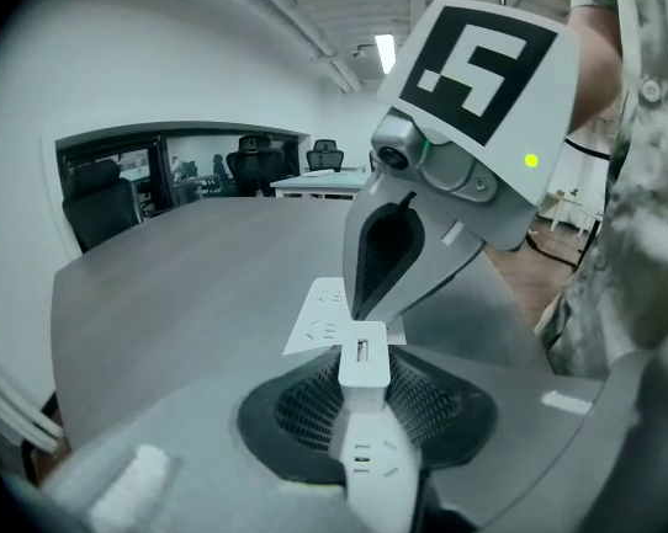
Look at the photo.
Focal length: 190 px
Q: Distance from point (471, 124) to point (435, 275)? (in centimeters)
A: 8.4 cm
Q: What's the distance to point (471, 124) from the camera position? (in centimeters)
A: 5.7 cm
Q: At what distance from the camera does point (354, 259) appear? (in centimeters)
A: 13.5 cm
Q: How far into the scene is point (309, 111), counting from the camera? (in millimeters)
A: 2668 mm
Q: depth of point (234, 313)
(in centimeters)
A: 19.0 cm
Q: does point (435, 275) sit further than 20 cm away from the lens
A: no
